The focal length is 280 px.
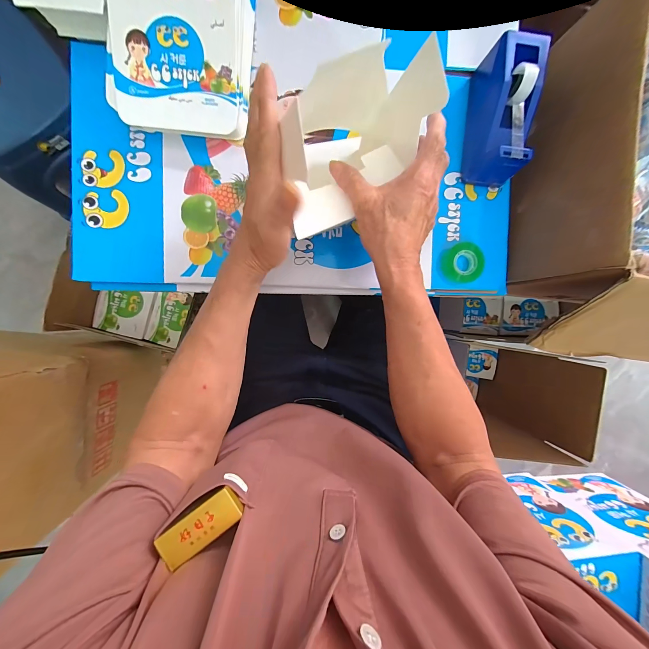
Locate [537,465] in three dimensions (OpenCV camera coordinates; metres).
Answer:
(0.843, 0.559, 1.119)

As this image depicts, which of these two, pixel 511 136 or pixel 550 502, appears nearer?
pixel 511 136

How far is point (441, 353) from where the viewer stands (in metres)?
0.298

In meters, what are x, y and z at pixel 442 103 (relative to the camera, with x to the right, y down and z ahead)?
(0.103, -0.192, 0.245)

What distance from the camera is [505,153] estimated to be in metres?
0.341

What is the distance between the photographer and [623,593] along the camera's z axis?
744 mm

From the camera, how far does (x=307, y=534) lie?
190 mm

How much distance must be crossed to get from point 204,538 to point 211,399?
0.448 feet

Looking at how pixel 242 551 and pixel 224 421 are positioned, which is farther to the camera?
pixel 224 421

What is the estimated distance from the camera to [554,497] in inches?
38.62

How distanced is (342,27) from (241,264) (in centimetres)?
36.0

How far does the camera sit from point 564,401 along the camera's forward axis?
0.698 metres

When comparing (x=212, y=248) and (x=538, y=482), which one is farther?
(x=538, y=482)

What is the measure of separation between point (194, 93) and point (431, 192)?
0.991 ft

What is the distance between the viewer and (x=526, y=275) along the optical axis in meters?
0.397

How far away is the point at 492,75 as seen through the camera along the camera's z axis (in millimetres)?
352

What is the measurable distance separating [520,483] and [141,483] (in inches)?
50.66

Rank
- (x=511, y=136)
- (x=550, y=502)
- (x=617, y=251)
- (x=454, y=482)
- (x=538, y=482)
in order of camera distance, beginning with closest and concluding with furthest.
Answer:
(x=454, y=482), (x=617, y=251), (x=511, y=136), (x=550, y=502), (x=538, y=482)

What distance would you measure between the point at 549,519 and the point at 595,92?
1082 millimetres

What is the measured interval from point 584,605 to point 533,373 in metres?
0.755

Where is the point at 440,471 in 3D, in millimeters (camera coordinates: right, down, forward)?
(118, 150, 288)

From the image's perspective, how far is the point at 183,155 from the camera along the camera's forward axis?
0.368 m

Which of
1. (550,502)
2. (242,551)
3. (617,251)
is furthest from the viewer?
(550,502)
